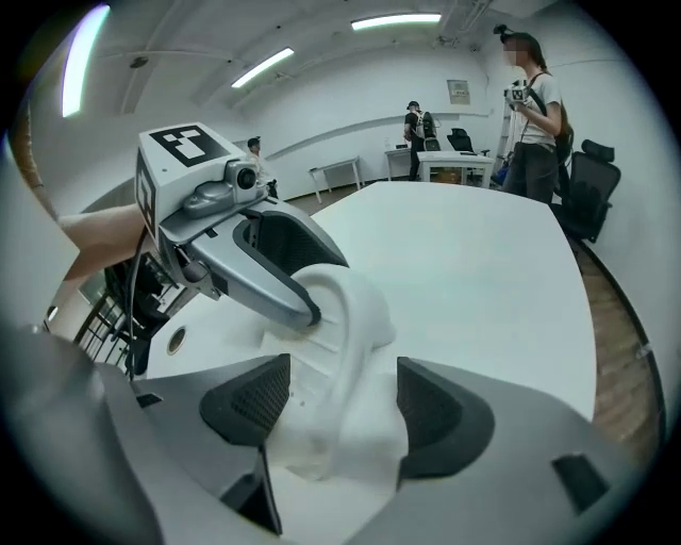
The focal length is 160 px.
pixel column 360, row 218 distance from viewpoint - 35 centimetres
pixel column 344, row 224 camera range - 35 centimetres
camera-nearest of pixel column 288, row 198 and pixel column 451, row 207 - pixel column 451, row 207
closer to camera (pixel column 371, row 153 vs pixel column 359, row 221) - pixel column 359, row 221
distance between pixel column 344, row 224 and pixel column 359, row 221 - 3 centimetres
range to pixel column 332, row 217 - 39 centimetres
